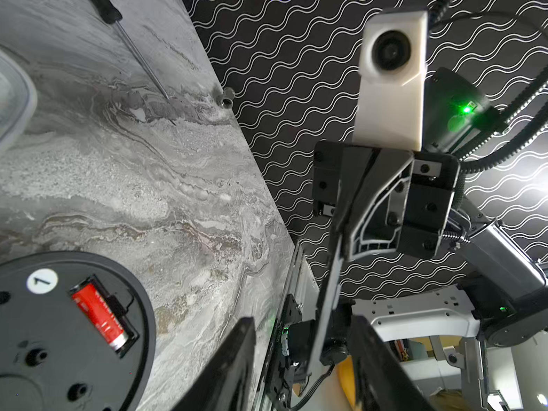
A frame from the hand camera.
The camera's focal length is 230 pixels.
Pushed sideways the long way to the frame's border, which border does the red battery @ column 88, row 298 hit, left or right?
Right
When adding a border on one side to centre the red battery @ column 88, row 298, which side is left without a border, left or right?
Right
